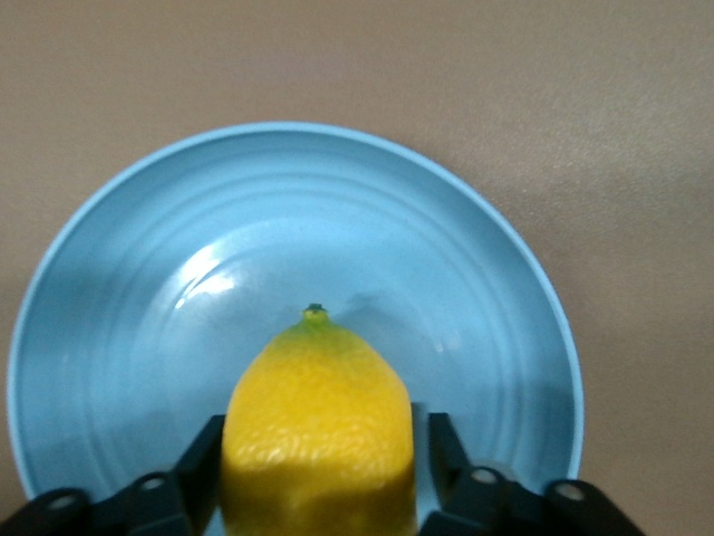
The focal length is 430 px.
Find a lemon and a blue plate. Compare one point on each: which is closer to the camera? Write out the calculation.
Lemon: at (318, 446), depth ≈ 10.7 cm
Blue plate: at (196, 256), depth ≈ 15.9 cm
Depths: 10.7 < 15.9
Closer to the camera: lemon
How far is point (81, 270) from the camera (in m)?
0.152
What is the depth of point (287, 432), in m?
0.109
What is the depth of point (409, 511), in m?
0.117
